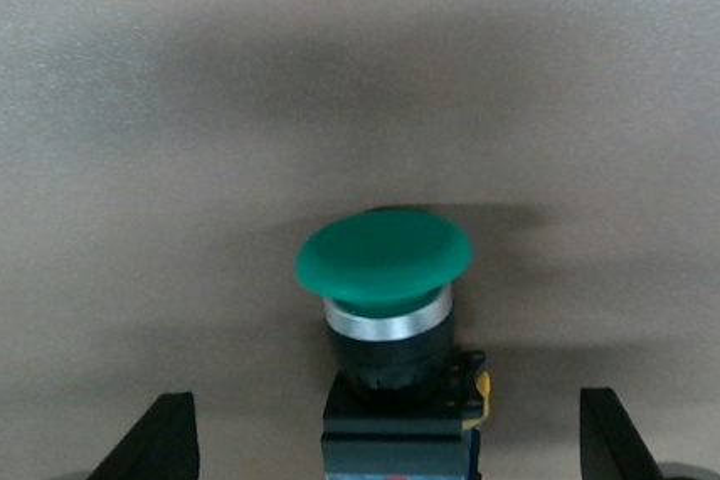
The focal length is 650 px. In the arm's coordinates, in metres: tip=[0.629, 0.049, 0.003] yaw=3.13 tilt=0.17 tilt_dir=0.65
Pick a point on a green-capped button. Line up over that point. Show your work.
Green-capped button: at (377, 261)
Spot straight below the gripper: (388, 401)
Gap right in the image: about 0.002 m
Gap up in the image: about 0.043 m
Image right, in the arm's axes = (cos(yaw), sin(yaw)) = (cos(3.13), sin(3.13)) = (-1.000, 0.012)
Image up, in the arm's axes = (-sin(yaw), cos(yaw)) = (-0.012, -1.000)
Move = gap right * image right + gap up * image up = 0.002 * (-1.000, 0.012) + 0.043 * (-0.012, -1.000) = (-0.003, -0.043) m
Target = tip + move = (0.629, 0.049) + (-0.003, -0.043) = (0.626, 0.006) m
Length of the move = sqrt((-0.003)^2 + (-0.043)^2) = 0.043 m
Lined up before the move (within 0.02 m)? 0.043 >= 0.02, so no
